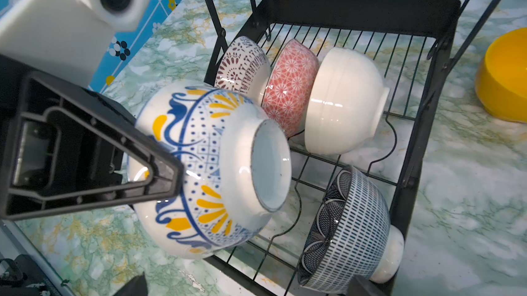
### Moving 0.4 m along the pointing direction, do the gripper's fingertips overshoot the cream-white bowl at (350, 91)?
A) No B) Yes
B) Yes

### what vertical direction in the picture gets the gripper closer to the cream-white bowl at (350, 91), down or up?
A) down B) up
B) up

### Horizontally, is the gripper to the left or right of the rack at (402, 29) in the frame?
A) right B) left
B) left

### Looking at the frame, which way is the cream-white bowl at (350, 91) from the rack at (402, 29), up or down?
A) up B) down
B) down

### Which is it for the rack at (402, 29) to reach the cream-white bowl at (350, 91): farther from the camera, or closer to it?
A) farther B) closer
B) closer

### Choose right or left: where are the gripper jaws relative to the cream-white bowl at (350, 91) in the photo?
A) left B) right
A) left

